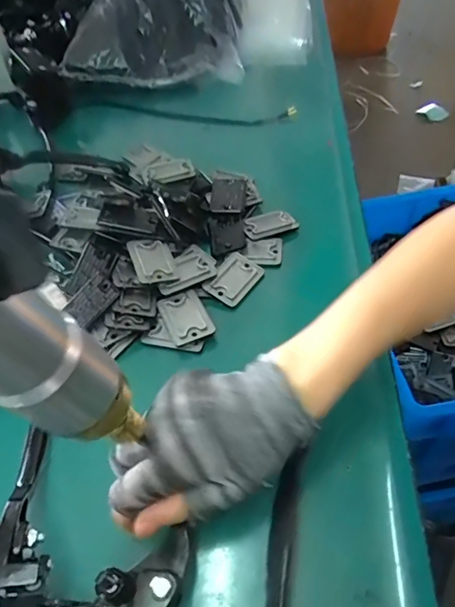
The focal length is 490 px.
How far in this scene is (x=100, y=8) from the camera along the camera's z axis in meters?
0.709

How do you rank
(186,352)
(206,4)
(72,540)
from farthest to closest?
(206,4) > (186,352) > (72,540)

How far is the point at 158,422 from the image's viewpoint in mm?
273

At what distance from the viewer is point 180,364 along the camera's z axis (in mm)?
398

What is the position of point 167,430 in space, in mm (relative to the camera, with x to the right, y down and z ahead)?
(-33, 72, 268)

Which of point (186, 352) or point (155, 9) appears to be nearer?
point (186, 352)

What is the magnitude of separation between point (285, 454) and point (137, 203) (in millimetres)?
326

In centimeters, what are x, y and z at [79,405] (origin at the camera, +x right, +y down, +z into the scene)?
(-6.1, 4.2, 19.9)

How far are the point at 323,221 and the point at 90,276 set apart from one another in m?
0.232

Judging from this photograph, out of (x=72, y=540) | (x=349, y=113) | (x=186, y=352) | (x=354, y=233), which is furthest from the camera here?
(x=349, y=113)

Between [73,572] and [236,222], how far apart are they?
331 mm

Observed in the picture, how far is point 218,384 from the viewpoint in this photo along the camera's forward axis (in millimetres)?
296

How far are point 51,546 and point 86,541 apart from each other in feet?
0.074

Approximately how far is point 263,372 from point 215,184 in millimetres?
284

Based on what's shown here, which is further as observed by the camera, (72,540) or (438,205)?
(438,205)

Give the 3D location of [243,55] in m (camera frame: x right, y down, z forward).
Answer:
(0.024, -0.355, 0.731)

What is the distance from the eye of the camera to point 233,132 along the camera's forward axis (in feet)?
2.108

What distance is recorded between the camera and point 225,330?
42.0cm

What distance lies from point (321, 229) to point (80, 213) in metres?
0.234

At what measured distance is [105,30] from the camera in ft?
2.306

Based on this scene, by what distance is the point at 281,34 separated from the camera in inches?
30.47

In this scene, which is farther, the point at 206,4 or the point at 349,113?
the point at 349,113

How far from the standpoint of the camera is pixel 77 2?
0.722 metres
